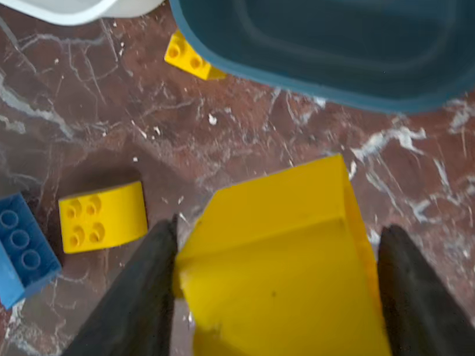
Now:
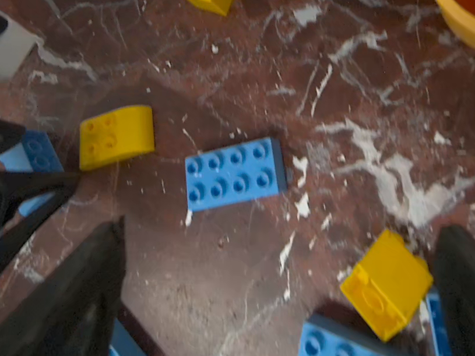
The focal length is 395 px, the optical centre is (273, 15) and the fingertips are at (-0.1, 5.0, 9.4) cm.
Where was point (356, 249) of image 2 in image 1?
out of view
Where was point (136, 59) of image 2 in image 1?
[118, 118]
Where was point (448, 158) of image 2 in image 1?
out of view
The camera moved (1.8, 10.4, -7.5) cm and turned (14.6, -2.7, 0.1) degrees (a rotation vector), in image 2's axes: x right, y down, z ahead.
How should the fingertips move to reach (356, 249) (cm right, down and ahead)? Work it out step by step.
Same point in image 1: out of view, so can't triangulate
Depth ≈ 23.6 cm
Right of the camera ≈ 5.0 cm
Down from the camera ≈ 13.1 cm
Offset = (right, down, depth) - fingertips = (5.0, 13.1, 23.6) - (-0.1, 5.0, 9.4) = (5.1, 8.1, 14.2) cm
Between the fingers? no
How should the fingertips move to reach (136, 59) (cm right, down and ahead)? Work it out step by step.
Same point in image 1: (118, 118)
Lens distortion: small
With the camera's turn undone = (118, 118) rotated by (-14.6, 2.7, -0.1) degrees = (124, 233)
Parallax in y = 233 - 59 = 174 px
Pixels from centre = 233 - 15 = 218 px
Depth = (focal length × move down - pixels from centre × move ahead) / parallax = (395 × 10.4 - 218 × (-7.5)) / 174 = (4108 - (-1635)) / 174 = 5743 / 174 = 33.0 cm
Right of the camera ≈ -11.4 cm
Down from the camera ≈ 3.4 cm
Offset = (right, down, depth) - fingertips = (-11.4, 3.4, 33.0) - (-0.1, 5.0, 9.4) = (-11.3, -1.6, 23.6) cm
Between the fingers? no
